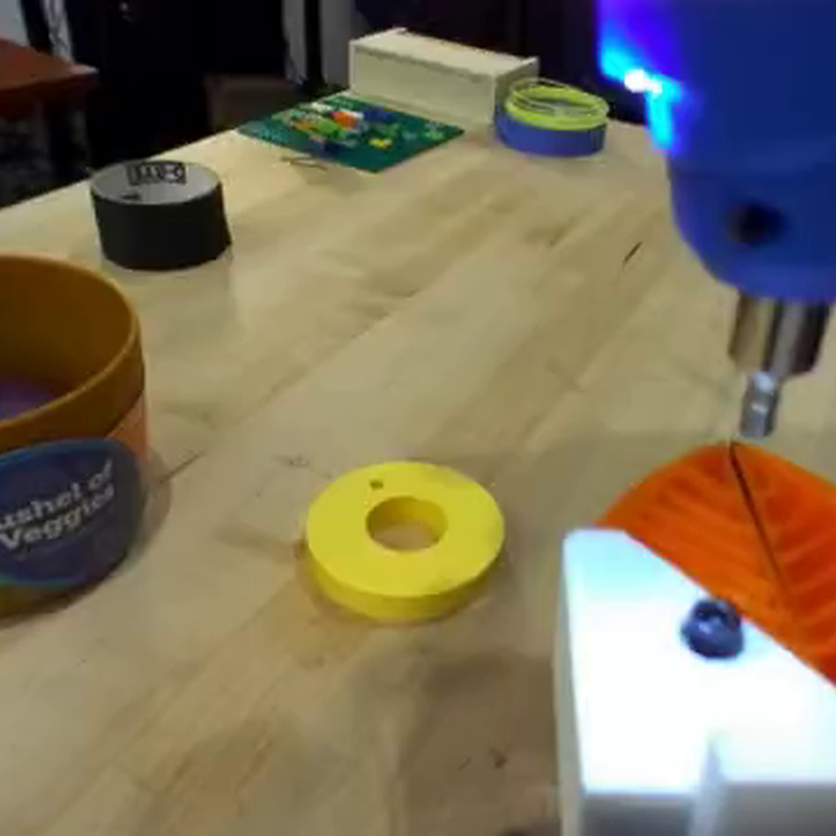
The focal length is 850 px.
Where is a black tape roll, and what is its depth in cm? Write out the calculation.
Pixel: (159, 214)
Edges: (97, 224), (223, 203)
Span in pixels = sqrt((223 - 97)**2 + (224 - 203)**2) = 128 px
True span ~ 8.4 cm
Distance = focal length * true span / span in pixels = 850 * 8.4 / 128 = 55.8 cm
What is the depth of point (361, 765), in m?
0.30
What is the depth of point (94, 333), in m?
0.39
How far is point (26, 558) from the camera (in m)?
0.32
